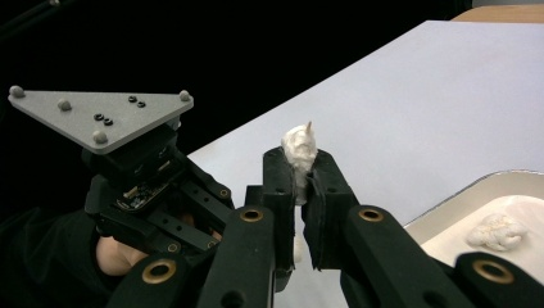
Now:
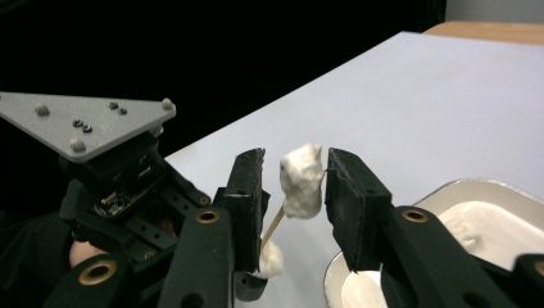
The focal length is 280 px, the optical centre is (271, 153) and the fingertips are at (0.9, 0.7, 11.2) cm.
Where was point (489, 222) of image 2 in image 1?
[535, 218]
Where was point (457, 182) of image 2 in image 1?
[496, 175]
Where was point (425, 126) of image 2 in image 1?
[457, 117]
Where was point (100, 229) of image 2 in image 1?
[124, 222]
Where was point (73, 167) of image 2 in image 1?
[96, 160]
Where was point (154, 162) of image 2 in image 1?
[173, 156]
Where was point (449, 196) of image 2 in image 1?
[487, 190]
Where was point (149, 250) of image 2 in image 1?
[172, 243]
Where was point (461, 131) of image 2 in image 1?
[499, 121]
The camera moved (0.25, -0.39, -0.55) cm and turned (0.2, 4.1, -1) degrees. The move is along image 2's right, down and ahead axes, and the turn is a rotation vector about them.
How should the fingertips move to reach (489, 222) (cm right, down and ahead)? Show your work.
Match in image 1: (535, 218)
Lens distortion: small
Corrected for the turn = (535, 218) rotated by (-0.2, -4.1, 1) degrees = (499, 219)
Parallax in x = 499 - 489 = 10 px
Pixels from centre = 499 - 271 = 228 px
Depth = (focal length · move right - pixels from centre · move ahead) / parallax = (280 · 0.25 - 228 · (-0.55)) / 10 = (70 - (-125.4)) / 10 = 195.4 / 10 = 19.5 cm
Right of the camera ≈ 15.4 cm
Down from the camera ≈ 4.9 cm
From the fingertips = (right, down, depth) - fingertips = (15.4, 4.9, 19.5) - (0.9, 0.7, 11.2) = (14.5, 4.2, 8.3) cm
If I closed now, would that point be between the fingertips? no
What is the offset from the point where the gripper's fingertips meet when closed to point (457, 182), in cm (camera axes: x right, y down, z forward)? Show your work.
Match in image 1: (496, 175)
Lens distortion: small
Corrected for the turn = (496, 175) rotated by (-0.2, -4.1, 1) degrees = (464, 178)
Parallax in x = 464 - 457 = 7 px, too small to triangulate
Depth ≈ 21.1 cm
Right of the camera ≈ 14.2 cm
Down from the camera ≈ 2.2 cm
From the fingertips = (right, down, depth) - fingertips = (14.2, 2.2, 21.1) - (0.9, 0.7, 11.2) = (13.3, 1.5, 9.9) cm
If I closed now, would that point be between the fingertips? no
